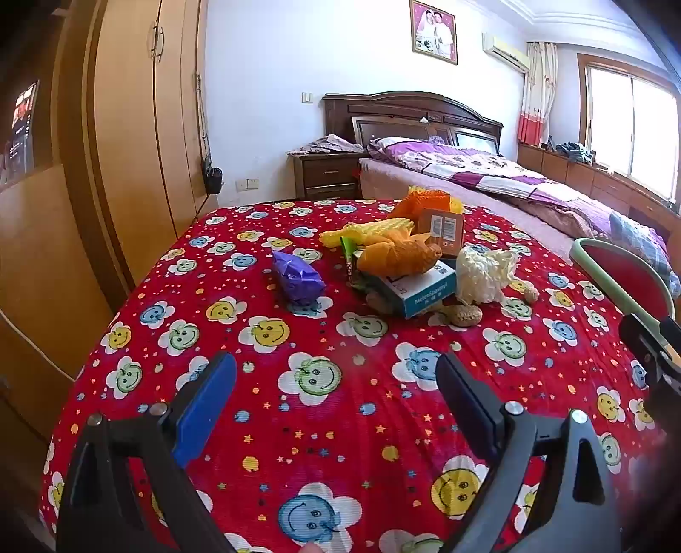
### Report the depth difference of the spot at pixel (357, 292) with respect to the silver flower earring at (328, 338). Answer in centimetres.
I can't tell, because I don't see any silver flower earring.

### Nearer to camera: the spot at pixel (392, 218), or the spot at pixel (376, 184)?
the spot at pixel (392, 218)

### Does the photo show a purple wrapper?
yes

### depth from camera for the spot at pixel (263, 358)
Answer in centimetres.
16.5 cm

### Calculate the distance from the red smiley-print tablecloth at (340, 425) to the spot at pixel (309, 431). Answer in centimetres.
1.7 cm

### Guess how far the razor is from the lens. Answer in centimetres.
This image doesn't seem to have a razor in it.

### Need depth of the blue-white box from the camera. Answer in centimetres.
17.5 cm

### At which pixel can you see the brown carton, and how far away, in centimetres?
(441, 229), 23.8 cm

